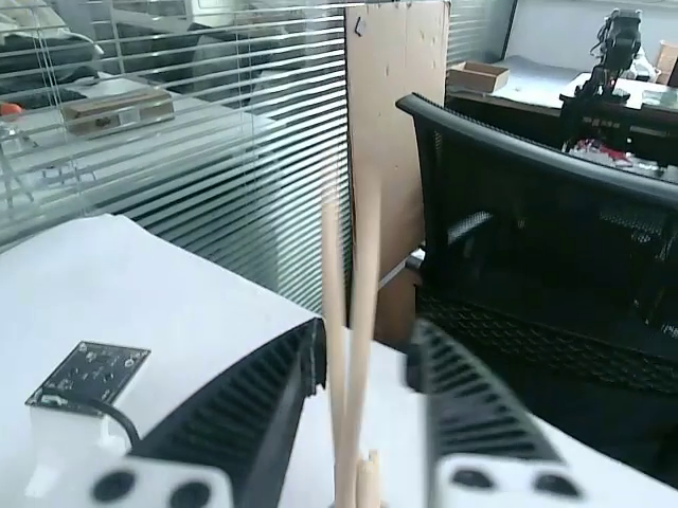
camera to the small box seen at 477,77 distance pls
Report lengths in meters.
~1.469 meters
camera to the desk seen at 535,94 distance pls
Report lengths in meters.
~1.434 meters
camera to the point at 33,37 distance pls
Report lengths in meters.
~0.626 meters
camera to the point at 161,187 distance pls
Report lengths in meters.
~0.840 meters
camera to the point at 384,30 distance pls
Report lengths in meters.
~1.075 meters
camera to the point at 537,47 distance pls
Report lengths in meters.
~1.810 meters
